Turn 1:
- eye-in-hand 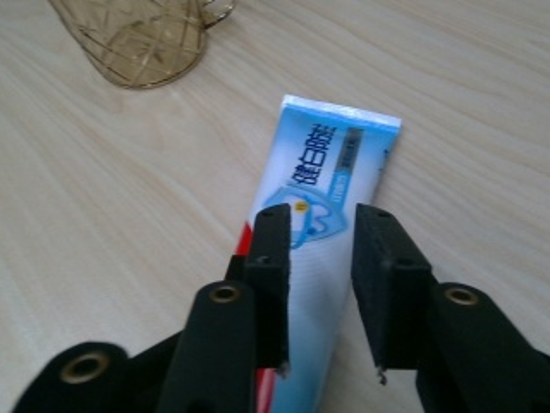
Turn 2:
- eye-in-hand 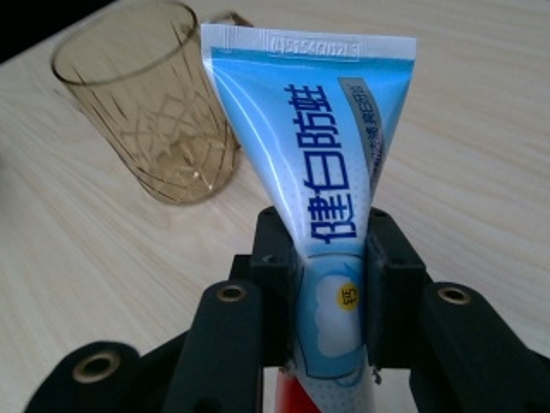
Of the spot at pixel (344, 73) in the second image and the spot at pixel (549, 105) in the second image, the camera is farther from the spot at pixel (549, 105) in the second image.
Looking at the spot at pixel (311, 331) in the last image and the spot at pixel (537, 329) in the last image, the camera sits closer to the spot at pixel (311, 331) in the last image.
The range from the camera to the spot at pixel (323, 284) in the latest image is eight centimetres.
